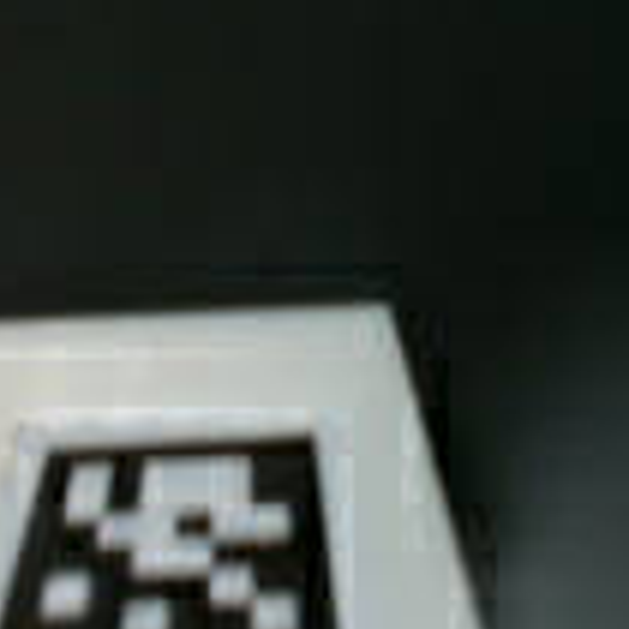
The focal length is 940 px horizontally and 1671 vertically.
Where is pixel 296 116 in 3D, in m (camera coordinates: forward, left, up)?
(0.082, 0.002, 0.010)

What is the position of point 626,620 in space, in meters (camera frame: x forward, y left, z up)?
(0.092, -0.030, -0.016)

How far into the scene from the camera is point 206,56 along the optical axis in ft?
0.267

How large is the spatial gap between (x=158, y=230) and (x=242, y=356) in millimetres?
11

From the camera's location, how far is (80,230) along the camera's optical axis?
85 millimetres

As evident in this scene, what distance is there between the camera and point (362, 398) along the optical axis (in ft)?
0.246

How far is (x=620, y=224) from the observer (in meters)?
0.085

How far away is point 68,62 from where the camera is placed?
0.081 m

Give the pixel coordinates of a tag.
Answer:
[176,560]

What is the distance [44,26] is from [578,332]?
5.0cm

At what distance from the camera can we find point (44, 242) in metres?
0.085

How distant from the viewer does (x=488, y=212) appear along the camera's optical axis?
8.4 cm

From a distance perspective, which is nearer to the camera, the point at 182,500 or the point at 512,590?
the point at 182,500

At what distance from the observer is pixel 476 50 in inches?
3.20

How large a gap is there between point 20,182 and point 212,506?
0.030 metres

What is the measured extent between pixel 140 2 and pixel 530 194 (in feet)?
0.115
